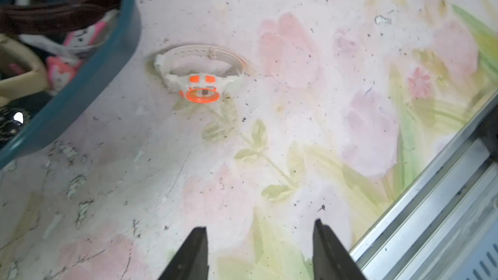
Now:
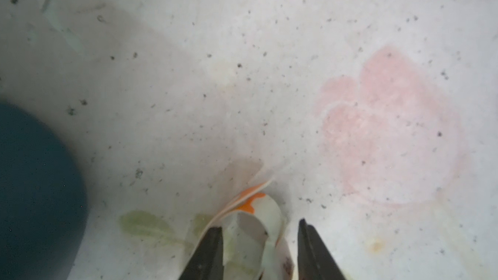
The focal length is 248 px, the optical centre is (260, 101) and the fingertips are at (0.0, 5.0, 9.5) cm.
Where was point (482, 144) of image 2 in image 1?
[327, 65]
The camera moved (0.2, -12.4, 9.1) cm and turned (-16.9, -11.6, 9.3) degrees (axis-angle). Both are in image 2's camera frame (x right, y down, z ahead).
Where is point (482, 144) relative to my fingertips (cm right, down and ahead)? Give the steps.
Match in image 1: (327, 65)
Lens distortion: small
Corrected for the turn = (327, 65) rotated by (16.9, 11.6, -9.3) degrees = (381, -40)
Parallax in y = -40 − 144 = -184 px
Pixels from centre = -40 − 101 = -141 px
Depth = (focal length × move down − pixels from centre × move ahead) ÷ parallax = (248 × (-12.4) − (-141) × 9.1) ÷ (-184) = (-3075.2 − (-1283.1)) ÷ (-184) = -1792.1 ÷ (-184) = 9.7 cm
Right of the camera = (x − centre x) × depth ÷ focal length = (482 − 260) × 9.7 ÷ 248 = 8.7 cm
Down from the camera = (y − centre y) × depth ÷ focal length = (144 − 101) × 9.7 ÷ 248 = 1.7 cm
Offset = (right, down, depth) − fingertips = (8.7, 1.7, 9.7) − (0.0, 5.0, 9.5) = (8.7, -3.3, 0.2) cm
If I closed now, would that point be between the fingertips? no
